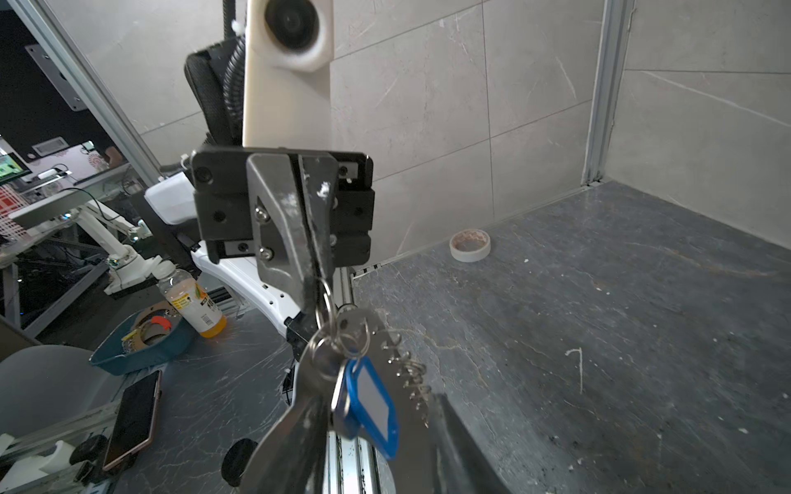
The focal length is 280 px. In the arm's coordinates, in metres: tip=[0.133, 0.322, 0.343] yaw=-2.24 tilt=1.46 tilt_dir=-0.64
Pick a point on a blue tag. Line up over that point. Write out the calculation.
Blue tag: pixel (369, 397)
Spot straight below the gripper: (379, 416)
Error right in the image ≈ -0.002 m
Error up in the image ≈ 0.002 m
Image right, in the arm's axes = (cos(yaw), sin(yaw)) = (cos(-2.24), sin(-2.24)) = (-0.620, -0.784)
Image up, in the arm's axes = (-sin(yaw), cos(yaw)) = (0.784, -0.620)
Move = error right · image right + error up · image up = -0.002 · (-0.620, -0.784) + 0.002 · (0.784, -0.620) = (0.003, 0.000) m
Target = tip + move = (0.133, 0.322) + (0.003, 0.000) = (0.136, 0.322) m
Length of the move = √(0.003² + 0.000²) = 0.003 m
Lined up to begin with (within 0.02 m)? 0.003 < 0.02, so yes
